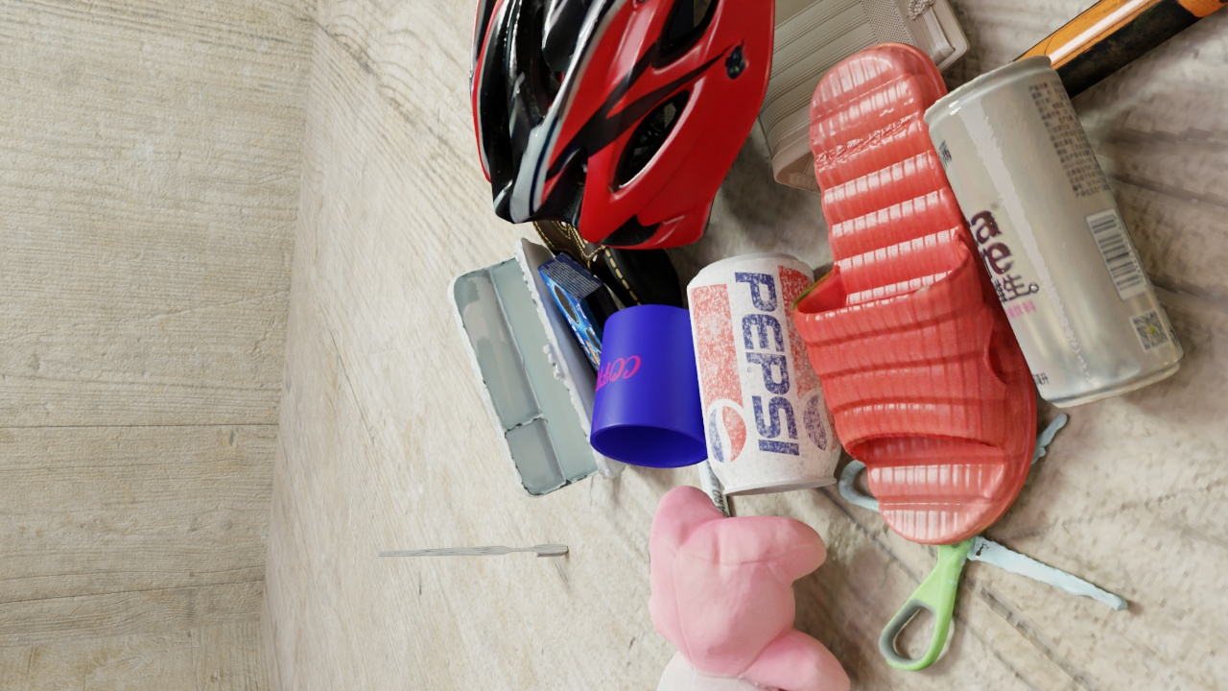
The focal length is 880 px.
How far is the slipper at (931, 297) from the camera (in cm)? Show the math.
Edge pixels: (833, 66), (972, 537)
Actual size across the line of sight ≈ 23.7 cm
Size in the image = √((972 − 833)² + (537 − 66)²) = 491 px
Distance = focal length × actual size ÷ size in the image = 880 × 23.7 ÷ 491 = 42.5 cm
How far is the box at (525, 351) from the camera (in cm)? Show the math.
Edge pixels: (520, 238), (606, 476)
Actual size across the line of sight ≈ 20.7 cm
Size in the image = √((606 − 520)² + (476 − 238)²) = 253 px
Distance = focal length × actual size ÷ size in the image = 880 × 20.7 ÷ 253 = 72.0 cm
